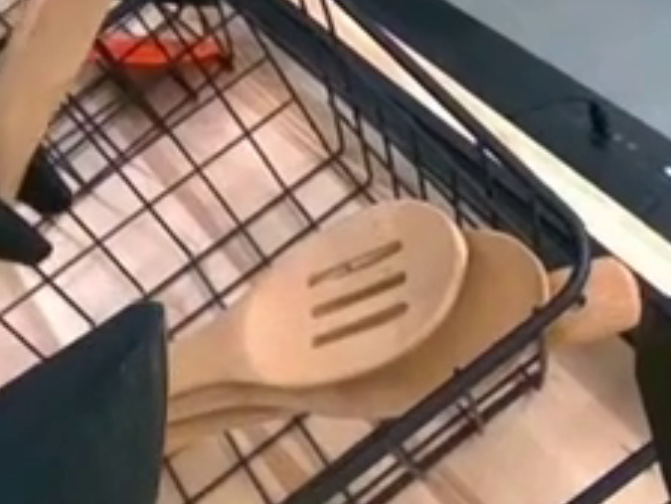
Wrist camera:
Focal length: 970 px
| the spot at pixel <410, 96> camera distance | 461 millimeters |
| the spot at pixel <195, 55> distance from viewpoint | 530 millimeters |
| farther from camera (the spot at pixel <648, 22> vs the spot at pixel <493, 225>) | the spot at pixel <648, 22> |
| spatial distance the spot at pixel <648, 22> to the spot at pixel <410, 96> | 1180 millimeters |
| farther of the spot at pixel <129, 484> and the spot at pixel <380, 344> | the spot at pixel <380, 344> |
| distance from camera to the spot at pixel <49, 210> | 336 millimeters |
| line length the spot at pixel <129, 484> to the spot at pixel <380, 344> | 236 millimeters |
